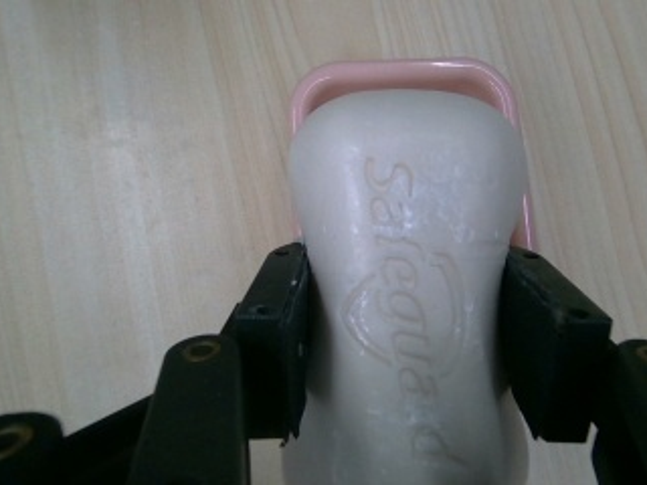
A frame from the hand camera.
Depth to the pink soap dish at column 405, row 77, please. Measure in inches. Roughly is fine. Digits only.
6
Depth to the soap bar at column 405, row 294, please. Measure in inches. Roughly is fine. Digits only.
3
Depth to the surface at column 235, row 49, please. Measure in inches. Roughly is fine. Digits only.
8
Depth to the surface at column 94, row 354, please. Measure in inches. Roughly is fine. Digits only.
7
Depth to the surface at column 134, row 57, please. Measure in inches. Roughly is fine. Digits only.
8
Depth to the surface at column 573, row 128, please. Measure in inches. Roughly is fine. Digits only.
7
